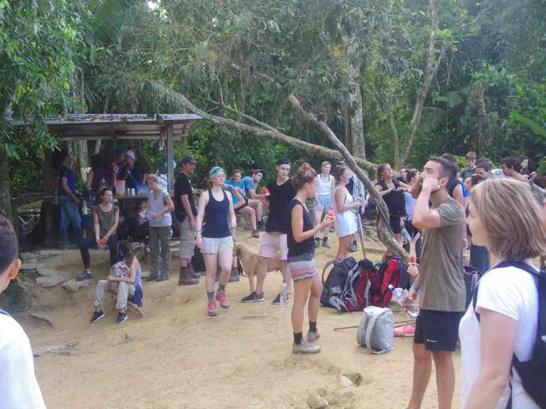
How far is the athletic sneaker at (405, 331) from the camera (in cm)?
735.0
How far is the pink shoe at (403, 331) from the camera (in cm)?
735.0
